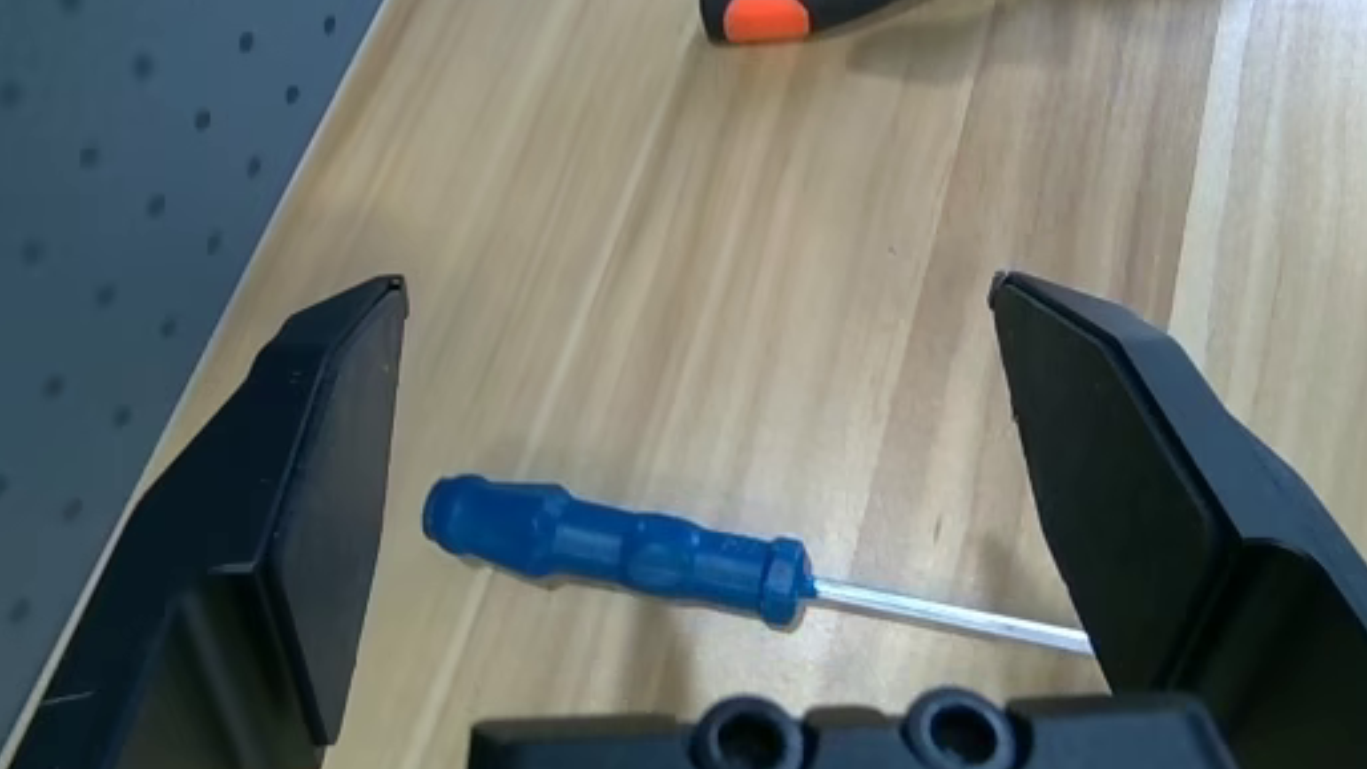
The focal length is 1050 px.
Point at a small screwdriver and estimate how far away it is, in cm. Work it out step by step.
Position in the image: (621, 544)
Endpoints: (751, 619), (767, 538)
Size in pixels = √((767 - 751)² + (619 - 538)²) = 83 px
Real size ≈ 1.9 cm
Depth = focal length · real size / size in pixels = 1050 · 1.9 / 83 = 24.0 cm
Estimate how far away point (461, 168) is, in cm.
30.3
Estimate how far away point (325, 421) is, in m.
0.10
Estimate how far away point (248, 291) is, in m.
0.29
